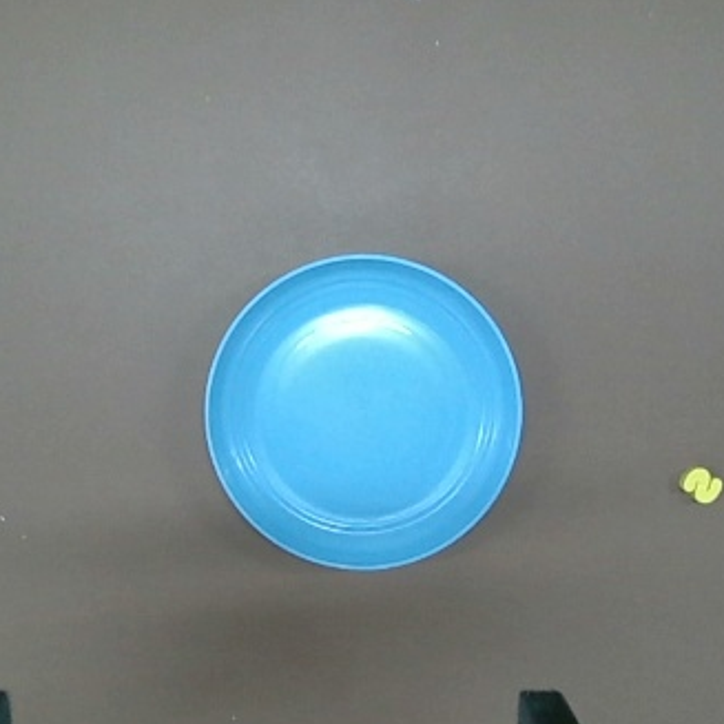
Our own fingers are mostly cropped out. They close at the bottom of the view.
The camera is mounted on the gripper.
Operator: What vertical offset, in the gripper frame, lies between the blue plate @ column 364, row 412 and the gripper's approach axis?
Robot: Up: 1.1 centimeters.
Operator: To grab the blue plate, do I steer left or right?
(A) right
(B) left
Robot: (A) right
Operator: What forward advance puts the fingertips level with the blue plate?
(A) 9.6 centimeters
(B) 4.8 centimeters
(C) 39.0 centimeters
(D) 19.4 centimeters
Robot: (C) 39.0 centimeters
